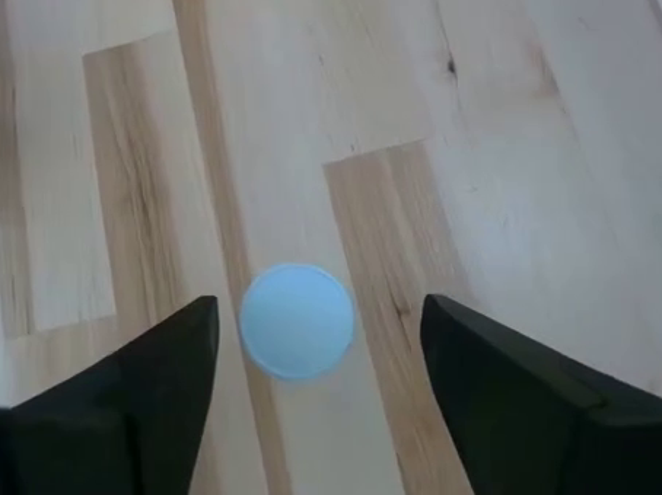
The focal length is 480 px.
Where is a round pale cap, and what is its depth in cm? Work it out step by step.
Pixel: (298, 321)
Edges: (291, 380), (301, 264)
Apparent span = √((301 − 291)² + (380 − 264)²) = 116 px
Real span ≈ 2.7 cm
Distance = focal length × real span / apparent span = 480 × 2.7 / 116 = 11.2 cm
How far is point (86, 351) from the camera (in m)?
0.18
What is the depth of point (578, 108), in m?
0.17
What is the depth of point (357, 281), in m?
0.17
